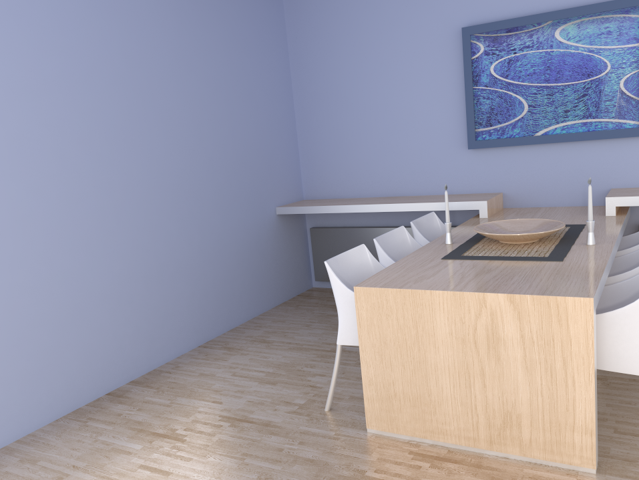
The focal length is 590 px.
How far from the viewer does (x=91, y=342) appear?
3507mm

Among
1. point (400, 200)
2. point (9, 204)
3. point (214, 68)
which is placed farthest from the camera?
point (400, 200)

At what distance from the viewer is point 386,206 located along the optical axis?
459cm

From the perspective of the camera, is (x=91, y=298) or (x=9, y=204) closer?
(x=9, y=204)

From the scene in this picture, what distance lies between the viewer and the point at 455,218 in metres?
4.81

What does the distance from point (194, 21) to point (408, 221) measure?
7.53 feet

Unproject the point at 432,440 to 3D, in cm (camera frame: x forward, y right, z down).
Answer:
(264, 51, 90)

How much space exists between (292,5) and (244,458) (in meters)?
3.92

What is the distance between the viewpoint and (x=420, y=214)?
4.96 metres

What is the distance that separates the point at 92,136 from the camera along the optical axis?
11.5 feet

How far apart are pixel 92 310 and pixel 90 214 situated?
0.56m

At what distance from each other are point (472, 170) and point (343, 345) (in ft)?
5.81

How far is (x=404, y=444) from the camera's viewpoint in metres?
2.67

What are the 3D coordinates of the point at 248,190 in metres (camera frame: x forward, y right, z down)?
(4.80, -0.57, -0.40)

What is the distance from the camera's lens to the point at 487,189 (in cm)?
463

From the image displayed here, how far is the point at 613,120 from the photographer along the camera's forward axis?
404cm

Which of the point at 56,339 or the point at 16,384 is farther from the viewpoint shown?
the point at 56,339

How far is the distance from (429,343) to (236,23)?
126 inches

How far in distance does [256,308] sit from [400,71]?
2.26 metres

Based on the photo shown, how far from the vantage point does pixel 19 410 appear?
3.12 metres

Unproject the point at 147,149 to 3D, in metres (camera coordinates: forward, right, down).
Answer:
(3.88, -1.12, -0.59)

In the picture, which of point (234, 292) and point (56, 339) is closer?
point (56, 339)

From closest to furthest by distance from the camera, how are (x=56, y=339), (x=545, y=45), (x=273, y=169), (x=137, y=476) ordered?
(x=137, y=476)
(x=56, y=339)
(x=545, y=45)
(x=273, y=169)
